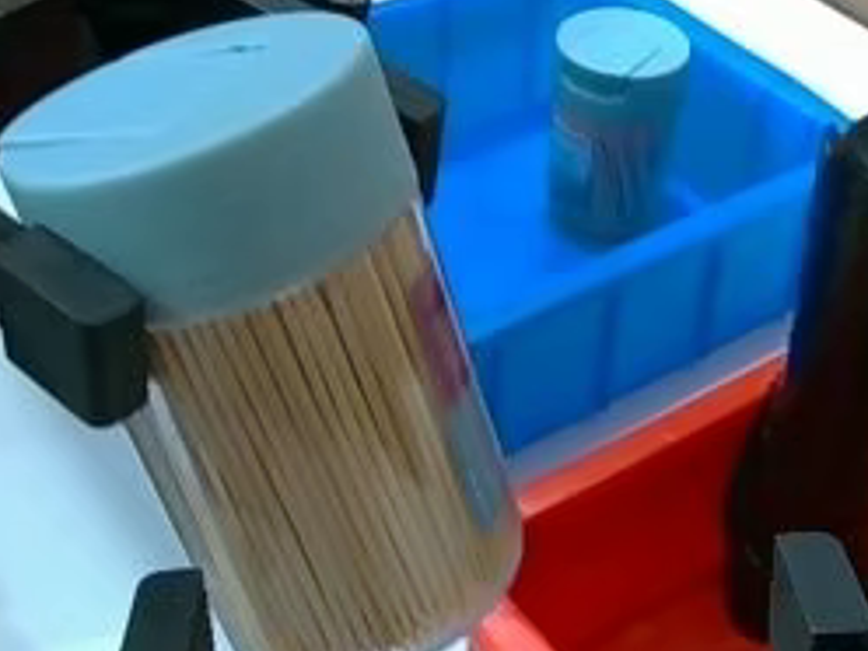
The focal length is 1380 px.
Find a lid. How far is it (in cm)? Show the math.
Position in the image: (222, 162)
Edges: (48, 227), (393, 112)
Apparent size = √((393 - 48)² + (227 - 112)²) = 364 px
Real size ≈ 4.3 cm
Depth = focal length × real size / apparent size = 1380 × 4.3 / 364 = 16.3 cm
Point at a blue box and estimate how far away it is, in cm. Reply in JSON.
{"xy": [572, 320], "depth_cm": 42.4}
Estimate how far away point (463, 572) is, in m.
0.185
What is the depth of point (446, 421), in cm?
17.9
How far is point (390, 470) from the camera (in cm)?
17.4
